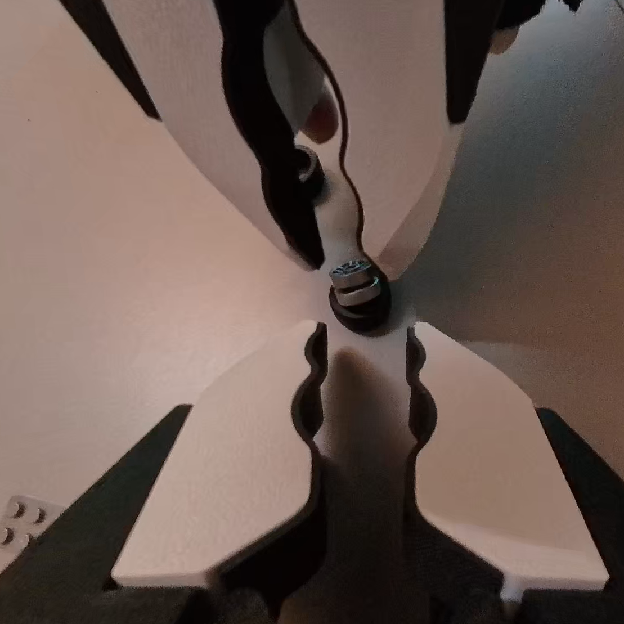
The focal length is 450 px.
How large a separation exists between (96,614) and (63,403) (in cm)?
12.9

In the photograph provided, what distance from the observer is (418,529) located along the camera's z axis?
0.216 ft

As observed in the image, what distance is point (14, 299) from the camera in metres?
0.197

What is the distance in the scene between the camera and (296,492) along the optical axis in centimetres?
7.2

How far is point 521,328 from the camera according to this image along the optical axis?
141mm

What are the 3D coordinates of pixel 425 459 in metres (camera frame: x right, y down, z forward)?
(0.021, 0.027, 0.076)

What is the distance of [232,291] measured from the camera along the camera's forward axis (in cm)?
17.4

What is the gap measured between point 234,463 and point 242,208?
0.073m

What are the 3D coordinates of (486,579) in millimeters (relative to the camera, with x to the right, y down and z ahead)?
(25, 38, 58)

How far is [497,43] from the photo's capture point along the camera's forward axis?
9.8 cm

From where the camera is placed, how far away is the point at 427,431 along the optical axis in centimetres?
9.2

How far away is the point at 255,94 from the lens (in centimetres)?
11.2

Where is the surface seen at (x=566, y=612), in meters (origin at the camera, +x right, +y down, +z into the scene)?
(0.033, 0.039, 0.051)

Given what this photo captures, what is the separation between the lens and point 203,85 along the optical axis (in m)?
0.106
